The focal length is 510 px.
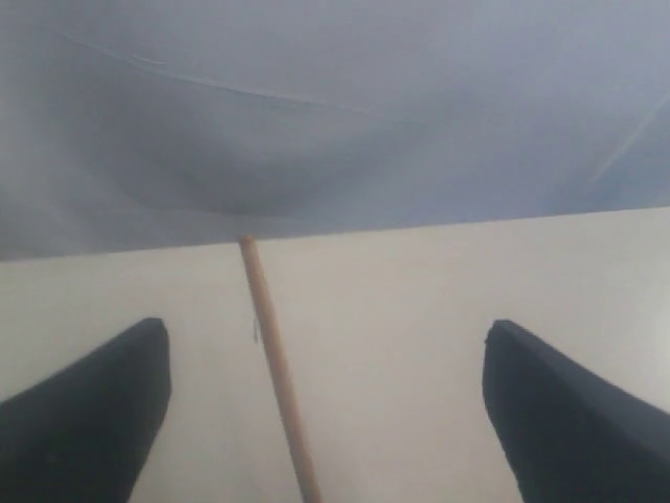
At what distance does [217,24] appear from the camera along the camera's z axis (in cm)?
54.9

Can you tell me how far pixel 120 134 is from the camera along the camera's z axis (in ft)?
2.051

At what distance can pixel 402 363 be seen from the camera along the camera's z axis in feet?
1.201

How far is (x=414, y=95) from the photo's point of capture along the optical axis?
2.306ft

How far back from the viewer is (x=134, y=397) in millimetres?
100

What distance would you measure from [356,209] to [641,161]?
57.7cm

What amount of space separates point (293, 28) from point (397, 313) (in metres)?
0.353

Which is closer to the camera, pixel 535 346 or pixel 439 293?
pixel 535 346

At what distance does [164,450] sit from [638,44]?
801mm

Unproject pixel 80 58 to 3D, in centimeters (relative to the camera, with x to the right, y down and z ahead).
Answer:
(-26.2, -17.6, 53.9)

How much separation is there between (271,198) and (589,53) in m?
0.502

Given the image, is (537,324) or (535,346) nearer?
(535,346)

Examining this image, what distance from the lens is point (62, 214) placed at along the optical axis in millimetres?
700

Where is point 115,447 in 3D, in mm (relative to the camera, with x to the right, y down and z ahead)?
(-39, 39, 93)

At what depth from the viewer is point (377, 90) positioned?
0.677m

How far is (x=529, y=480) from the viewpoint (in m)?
0.100

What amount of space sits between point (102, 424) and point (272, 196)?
70.5 cm

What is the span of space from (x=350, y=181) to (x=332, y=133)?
11.1cm

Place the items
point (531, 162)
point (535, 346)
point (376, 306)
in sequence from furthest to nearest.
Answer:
point (531, 162) → point (376, 306) → point (535, 346)

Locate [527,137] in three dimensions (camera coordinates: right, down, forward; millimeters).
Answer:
(315, -147, 845)

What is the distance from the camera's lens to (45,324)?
315mm

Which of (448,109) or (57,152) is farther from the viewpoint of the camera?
(448,109)

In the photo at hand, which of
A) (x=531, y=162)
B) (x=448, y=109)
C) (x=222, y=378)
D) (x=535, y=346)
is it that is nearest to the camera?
(x=535, y=346)
